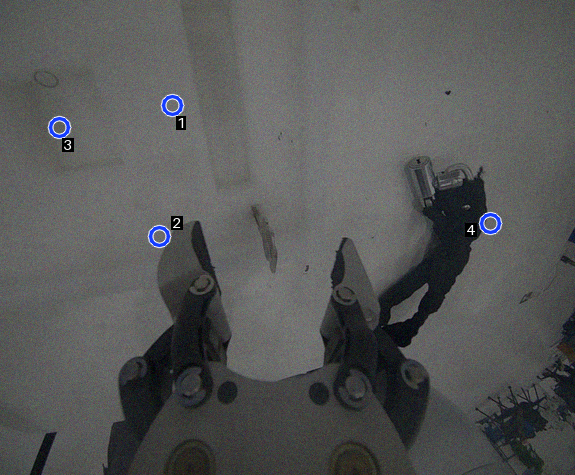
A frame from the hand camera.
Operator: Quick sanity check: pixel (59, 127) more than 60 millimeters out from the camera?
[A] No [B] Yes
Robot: B
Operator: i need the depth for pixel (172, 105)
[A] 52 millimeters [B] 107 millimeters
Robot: B
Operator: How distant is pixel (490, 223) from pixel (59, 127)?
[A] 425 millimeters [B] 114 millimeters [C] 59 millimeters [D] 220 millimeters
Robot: A
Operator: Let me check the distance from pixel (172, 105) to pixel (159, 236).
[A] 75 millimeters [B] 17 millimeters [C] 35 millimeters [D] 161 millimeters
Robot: A
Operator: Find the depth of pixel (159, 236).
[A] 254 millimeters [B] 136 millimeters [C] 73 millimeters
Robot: B
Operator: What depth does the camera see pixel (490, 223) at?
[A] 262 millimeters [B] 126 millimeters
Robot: A
